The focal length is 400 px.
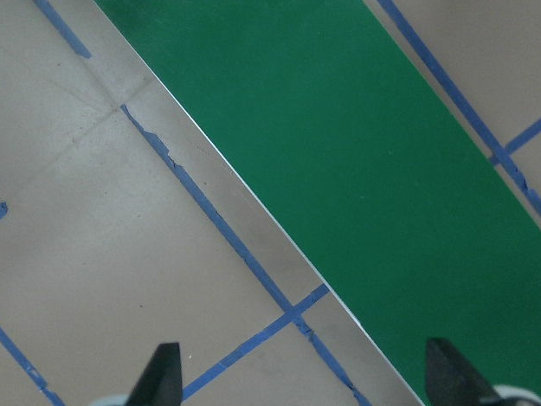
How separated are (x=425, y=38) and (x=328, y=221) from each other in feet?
0.637

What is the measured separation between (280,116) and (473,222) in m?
0.164

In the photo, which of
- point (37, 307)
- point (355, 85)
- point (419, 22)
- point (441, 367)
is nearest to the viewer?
point (441, 367)

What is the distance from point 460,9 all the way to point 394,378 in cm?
34.6

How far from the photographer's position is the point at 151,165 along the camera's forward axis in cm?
37.7

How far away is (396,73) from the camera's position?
0.293 metres

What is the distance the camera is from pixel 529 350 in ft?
1.006

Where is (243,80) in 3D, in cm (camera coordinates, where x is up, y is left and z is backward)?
(9.0, 2.0, -29.7)

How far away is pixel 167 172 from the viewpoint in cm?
37.7

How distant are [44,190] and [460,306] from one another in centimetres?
37.9

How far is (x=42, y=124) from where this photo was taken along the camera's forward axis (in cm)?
37.7

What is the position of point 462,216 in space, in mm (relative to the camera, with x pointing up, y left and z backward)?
(-10, -143, -300)

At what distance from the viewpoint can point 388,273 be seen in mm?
305

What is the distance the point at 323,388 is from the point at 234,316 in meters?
0.111

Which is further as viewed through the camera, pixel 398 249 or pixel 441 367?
pixel 398 249

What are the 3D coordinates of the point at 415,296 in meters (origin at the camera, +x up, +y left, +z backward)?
(-0.071, -0.110, -0.305)

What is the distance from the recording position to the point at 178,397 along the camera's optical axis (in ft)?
0.465

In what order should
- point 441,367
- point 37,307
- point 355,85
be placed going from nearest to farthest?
point 441,367
point 355,85
point 37,307

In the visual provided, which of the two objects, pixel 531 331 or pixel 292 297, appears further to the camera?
pixel 292 297

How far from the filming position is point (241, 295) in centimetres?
38.4

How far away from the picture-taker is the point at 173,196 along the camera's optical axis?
37.9 centimetres

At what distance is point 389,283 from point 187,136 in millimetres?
218
